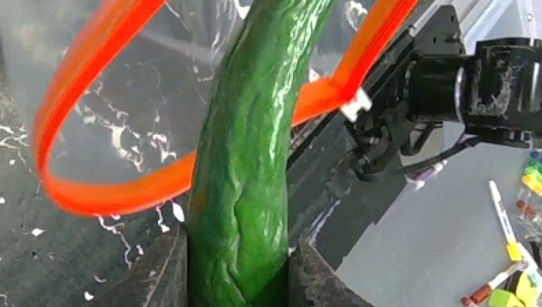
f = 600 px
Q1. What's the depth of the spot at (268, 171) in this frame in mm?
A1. 124

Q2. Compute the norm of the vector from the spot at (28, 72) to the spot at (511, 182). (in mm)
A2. 656

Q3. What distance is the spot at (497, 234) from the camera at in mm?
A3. 780

